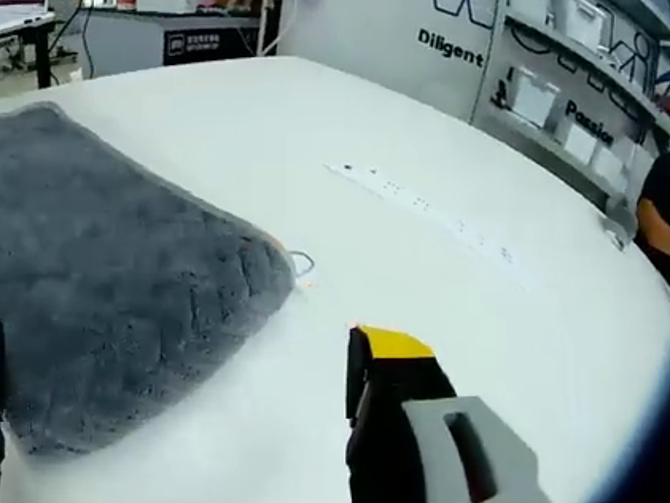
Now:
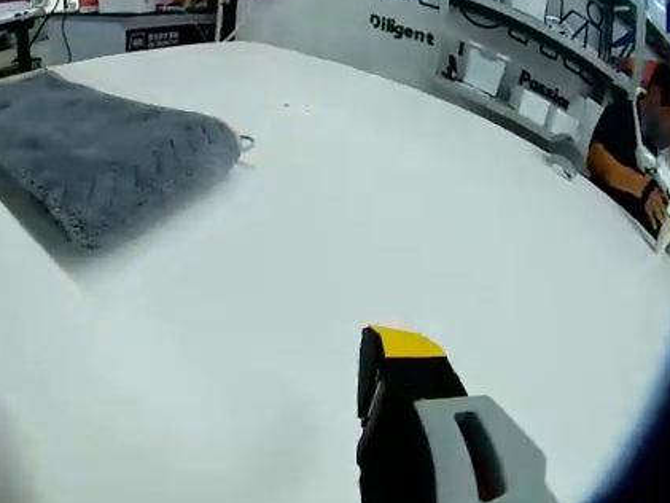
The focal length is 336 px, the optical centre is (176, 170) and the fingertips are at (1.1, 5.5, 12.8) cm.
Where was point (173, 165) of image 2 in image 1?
[186, 344]
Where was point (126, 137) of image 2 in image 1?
[129, 263]
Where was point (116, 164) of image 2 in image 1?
[97, 340]
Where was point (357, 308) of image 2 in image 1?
out of view
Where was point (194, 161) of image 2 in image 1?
[222, 332]
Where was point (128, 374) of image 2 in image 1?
out of view
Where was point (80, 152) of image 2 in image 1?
[52, 292]
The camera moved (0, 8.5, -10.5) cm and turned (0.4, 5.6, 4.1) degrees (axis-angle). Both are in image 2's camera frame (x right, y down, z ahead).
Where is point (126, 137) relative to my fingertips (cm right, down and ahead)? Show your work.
In image 1: (129, 263)
Lens distortion: small
With the camera's turn undone = (129, 263) rotated by (-0.4, -5.6, -4.1) degrees = (102, 272)
Disparity in y = 272 - 137 = 135 px
Pixels from centre = 272 - 170 = 102 px
Depth = (focal length * move down - pixels from centre * move ahead) / disparity = (336 * 8.5 - 102 * (-10.5)) / 135 = (2856 - (-1071)) / 135 = 3927 / 135 = 29.1 cm
Right of the camera = (x - centre x) * depth / focal length = (126 - 176) * 29.1 / 336 = -4.3 cm
Down from the camera = (y - centre y) * depth / focal length = (137 - 170) * 29.1 / 336 = -2.9 cm
From the fingertips = (right, down, depth) - fingertips = (-4.3, -2.9, 29.1) - (1.1, 5.5, 12.8) = (-5.4, -8.4, 16.3) cm
Between the fingers? no
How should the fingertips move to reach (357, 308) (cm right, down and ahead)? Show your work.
In image 1: out of view, so can't triangulate
Estimated depth: about 18.0 cm
Right of the camera: about 11.6 cm
Down from the camera: about 8.8 cm
From the fingertips = (right, down, depth) - fingertips = (11.6, 8.8, 18.0) - (1.1, 5.5, 12.8) = (10.5, 3.3, 5.2) cm
Between the fingers? no
